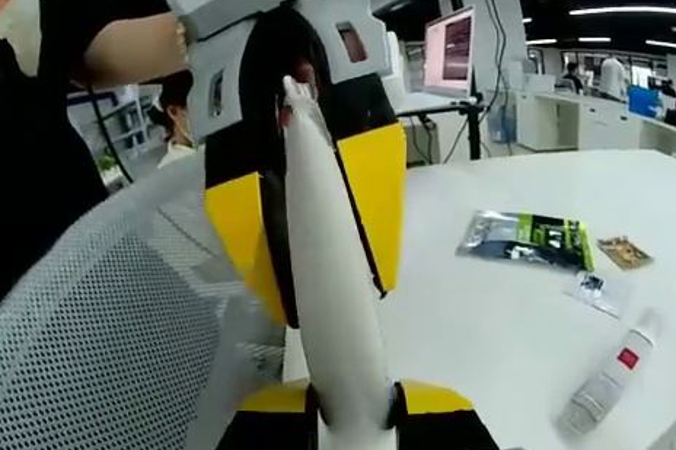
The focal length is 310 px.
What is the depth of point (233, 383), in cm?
22.2
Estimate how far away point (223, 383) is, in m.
0.221
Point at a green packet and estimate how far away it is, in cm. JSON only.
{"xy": [498, 236], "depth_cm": 34.4}
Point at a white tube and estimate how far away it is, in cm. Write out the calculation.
Position in the image: (334, 287)
Edge pixels: (295, 283), (369, 269)
Apparent span = √((369 − 295)² + (283 − 269)²) = 75 px
Actual span ≈ 2.1 cm
Distance from the camera = focal length × actual span ÷ apparent span = 310 × 2.1 ÷ 75 = 8.7 cm
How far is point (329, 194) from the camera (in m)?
0.083
